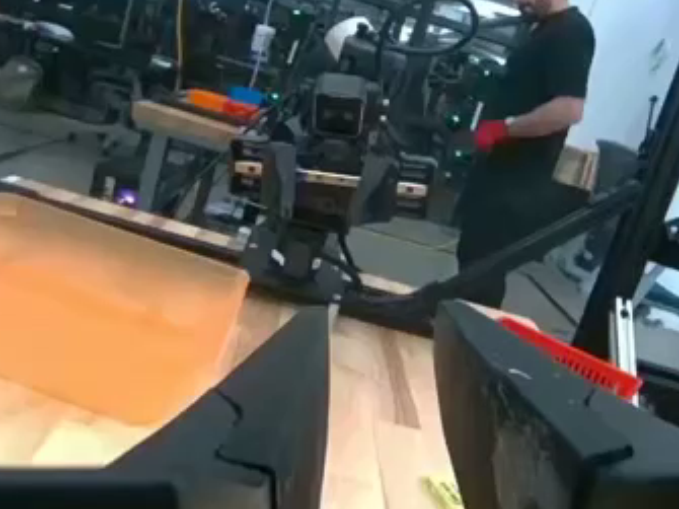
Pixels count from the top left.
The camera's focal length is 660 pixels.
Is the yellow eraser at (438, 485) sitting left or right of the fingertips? Right.
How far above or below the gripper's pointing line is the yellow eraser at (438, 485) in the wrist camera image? Down by 28.3 cm.
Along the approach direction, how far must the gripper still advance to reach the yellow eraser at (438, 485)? 27.5 cm.
